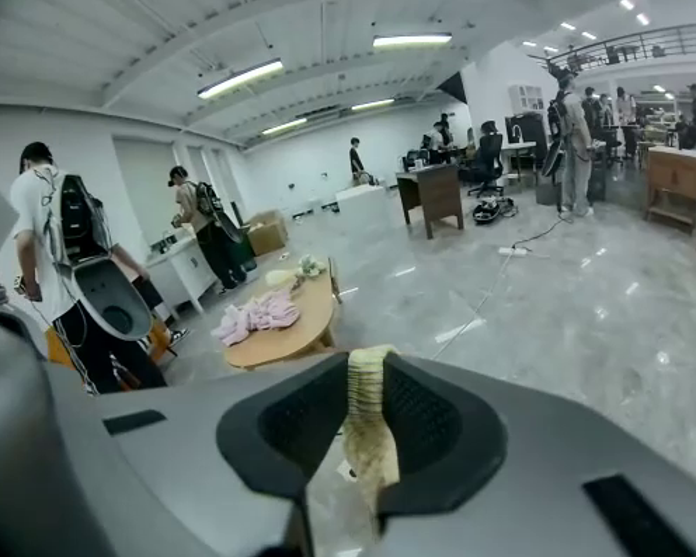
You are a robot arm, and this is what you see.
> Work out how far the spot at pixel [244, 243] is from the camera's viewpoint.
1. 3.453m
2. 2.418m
1
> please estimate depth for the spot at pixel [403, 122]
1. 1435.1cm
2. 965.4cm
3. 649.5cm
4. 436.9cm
4
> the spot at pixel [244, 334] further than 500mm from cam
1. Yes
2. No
1
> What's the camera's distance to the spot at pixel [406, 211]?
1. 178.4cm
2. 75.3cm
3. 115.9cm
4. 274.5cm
4
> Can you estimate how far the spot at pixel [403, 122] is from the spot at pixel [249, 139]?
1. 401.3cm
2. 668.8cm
1
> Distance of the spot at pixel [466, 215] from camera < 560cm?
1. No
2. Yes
2
